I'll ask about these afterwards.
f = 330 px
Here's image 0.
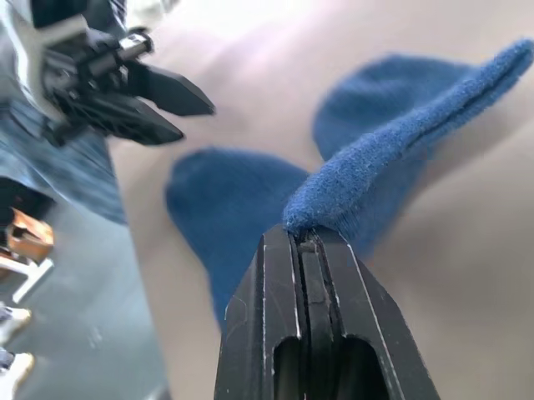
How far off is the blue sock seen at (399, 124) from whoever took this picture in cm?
12.2

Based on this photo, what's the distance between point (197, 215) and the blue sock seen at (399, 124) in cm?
13.0

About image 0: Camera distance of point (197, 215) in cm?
20.5

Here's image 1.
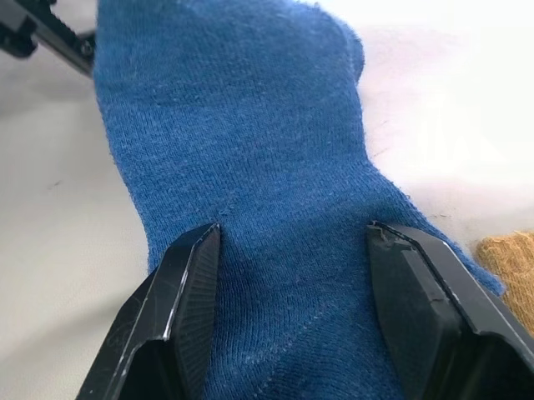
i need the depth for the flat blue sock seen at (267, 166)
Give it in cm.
10.7

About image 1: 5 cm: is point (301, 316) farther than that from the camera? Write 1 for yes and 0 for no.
1

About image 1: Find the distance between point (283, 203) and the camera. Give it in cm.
10.2

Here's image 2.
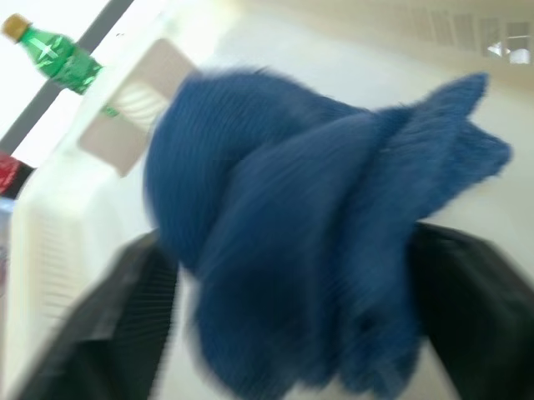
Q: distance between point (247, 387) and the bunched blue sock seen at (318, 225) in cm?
4.3

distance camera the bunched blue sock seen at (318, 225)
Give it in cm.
7.1

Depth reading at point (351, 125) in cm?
8.1

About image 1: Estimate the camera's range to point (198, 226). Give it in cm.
10.1

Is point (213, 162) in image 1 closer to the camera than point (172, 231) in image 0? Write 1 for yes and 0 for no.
1

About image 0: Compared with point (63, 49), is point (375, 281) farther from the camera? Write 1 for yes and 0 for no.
0

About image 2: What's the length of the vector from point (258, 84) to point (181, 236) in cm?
4.2

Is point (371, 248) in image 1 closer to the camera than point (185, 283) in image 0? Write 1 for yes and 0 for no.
1

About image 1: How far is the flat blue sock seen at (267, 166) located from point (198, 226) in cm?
2.9

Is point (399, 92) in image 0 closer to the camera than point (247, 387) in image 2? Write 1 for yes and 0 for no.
0

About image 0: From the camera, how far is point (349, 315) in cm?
5.9

